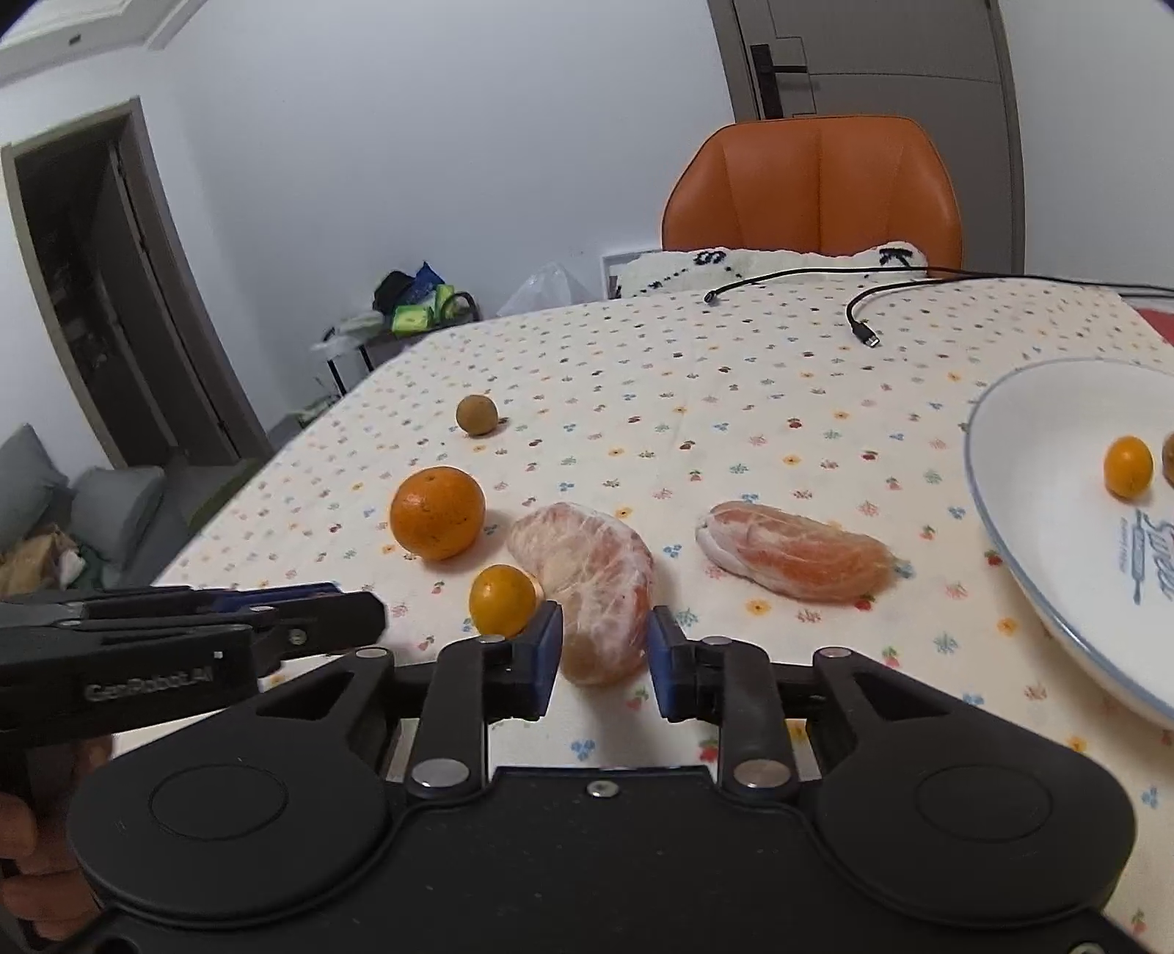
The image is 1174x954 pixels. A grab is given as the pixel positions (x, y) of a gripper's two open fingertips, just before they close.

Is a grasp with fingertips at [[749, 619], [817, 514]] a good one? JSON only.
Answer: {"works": true}

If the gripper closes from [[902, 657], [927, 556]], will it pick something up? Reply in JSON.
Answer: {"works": false, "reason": "misses"}

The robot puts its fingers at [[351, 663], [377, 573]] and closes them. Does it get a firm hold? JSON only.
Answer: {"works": false, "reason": "misses"}

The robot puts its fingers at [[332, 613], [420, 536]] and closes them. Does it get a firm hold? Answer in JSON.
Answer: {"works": false, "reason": "finger_hits_object"}

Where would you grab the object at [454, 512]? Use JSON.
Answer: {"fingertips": [[406, 573], [492, 498]]}

